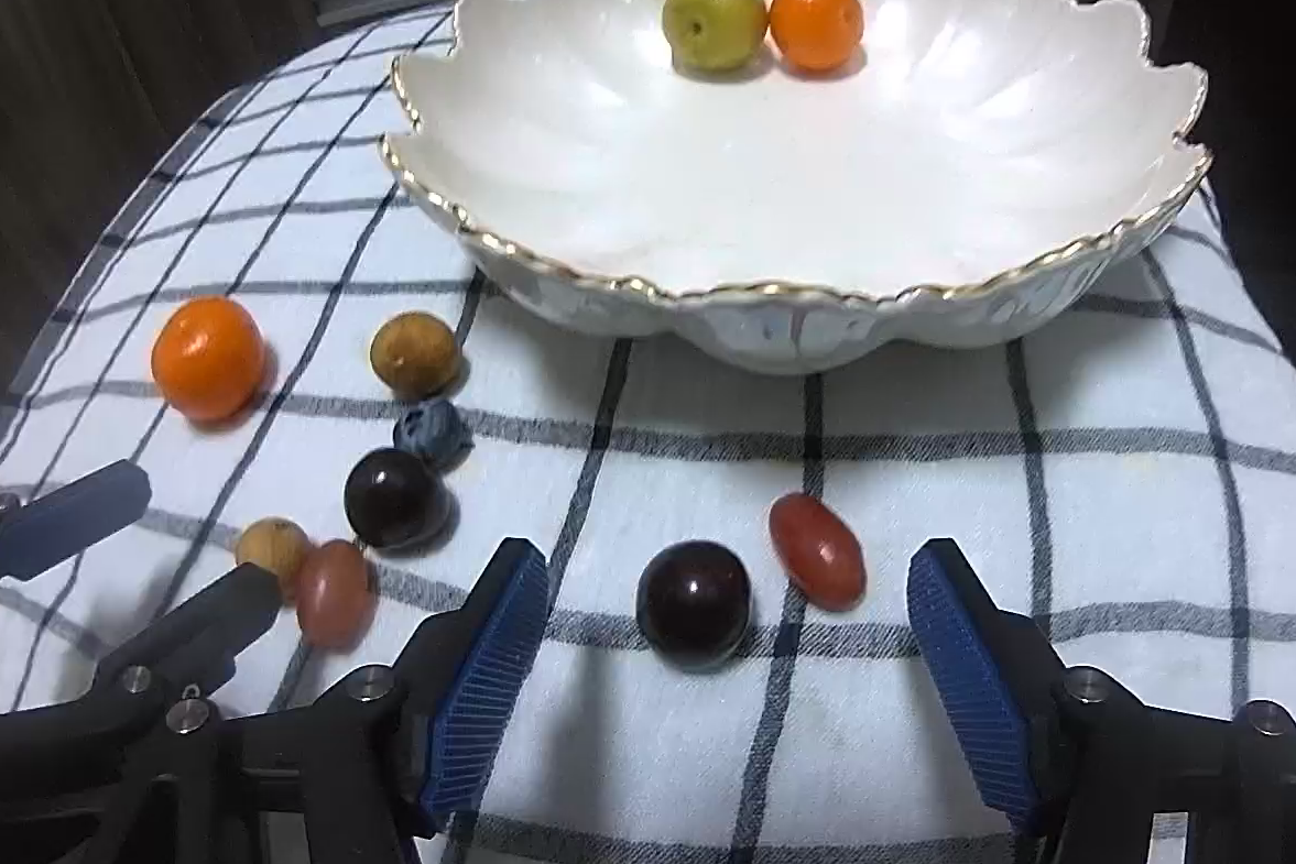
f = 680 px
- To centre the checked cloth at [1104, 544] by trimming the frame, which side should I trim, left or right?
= left
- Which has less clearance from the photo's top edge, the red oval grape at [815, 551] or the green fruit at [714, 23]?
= the green fruit
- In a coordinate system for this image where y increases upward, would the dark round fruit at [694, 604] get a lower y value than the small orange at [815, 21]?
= yes
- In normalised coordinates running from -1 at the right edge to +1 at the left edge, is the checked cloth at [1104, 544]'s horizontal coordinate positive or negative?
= negative
